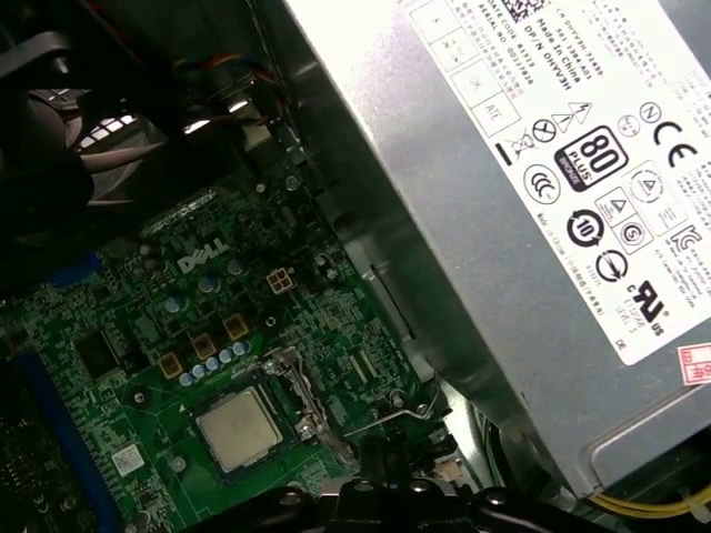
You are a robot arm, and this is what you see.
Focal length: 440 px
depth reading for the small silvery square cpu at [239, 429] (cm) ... 21.1
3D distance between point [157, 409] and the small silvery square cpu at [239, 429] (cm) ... 4.3
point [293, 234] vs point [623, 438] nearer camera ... point [623, 438]
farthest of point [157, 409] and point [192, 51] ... point [157, 409]
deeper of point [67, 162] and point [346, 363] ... point [346, 363]
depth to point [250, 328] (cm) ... 21.7
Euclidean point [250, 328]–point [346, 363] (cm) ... 5.0
